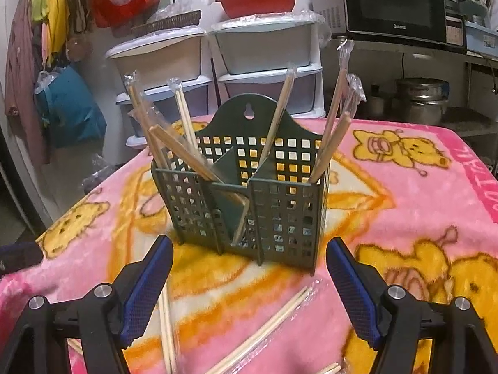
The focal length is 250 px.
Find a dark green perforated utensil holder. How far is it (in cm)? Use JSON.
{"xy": [284, 220], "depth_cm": 22.3}
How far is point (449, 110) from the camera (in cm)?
108.8
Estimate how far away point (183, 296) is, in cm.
23.3
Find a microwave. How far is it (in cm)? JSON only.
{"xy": [365, 1], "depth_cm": 60.0}
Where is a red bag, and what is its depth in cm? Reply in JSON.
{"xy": [118, 1], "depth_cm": 66.9}
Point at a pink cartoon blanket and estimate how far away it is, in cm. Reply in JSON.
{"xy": [415, 203], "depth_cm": 30.3}
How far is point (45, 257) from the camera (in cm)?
28.9
